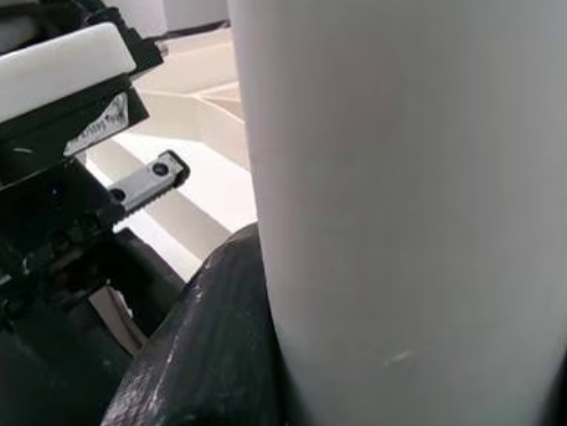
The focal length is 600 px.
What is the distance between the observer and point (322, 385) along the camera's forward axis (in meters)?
0.065

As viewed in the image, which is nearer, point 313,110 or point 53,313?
point 313,110

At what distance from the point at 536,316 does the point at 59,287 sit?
18.4 cm

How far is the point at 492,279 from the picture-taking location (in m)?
0.055

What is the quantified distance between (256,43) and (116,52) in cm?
11.2

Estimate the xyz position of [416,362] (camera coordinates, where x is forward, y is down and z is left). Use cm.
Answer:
(5.9, 1.5, -1.3)

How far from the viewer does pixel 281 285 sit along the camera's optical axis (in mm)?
64

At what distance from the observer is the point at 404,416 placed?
0.202ft

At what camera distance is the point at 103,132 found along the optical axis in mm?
159

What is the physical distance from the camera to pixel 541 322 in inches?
2.32

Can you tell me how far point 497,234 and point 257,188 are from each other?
25mm

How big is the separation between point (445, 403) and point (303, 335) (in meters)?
0.016

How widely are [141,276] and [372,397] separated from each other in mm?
175

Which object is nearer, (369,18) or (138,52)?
(369,18)

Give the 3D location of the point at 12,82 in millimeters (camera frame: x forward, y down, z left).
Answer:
(143, -30, 62)

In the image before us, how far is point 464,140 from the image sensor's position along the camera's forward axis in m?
0.051

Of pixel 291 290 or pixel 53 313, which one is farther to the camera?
pixel 53 313

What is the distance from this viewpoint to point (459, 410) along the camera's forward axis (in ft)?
0.199

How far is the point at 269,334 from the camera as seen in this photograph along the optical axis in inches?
2.66

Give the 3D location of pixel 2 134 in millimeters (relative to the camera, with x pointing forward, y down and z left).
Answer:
(144, -18, 64)
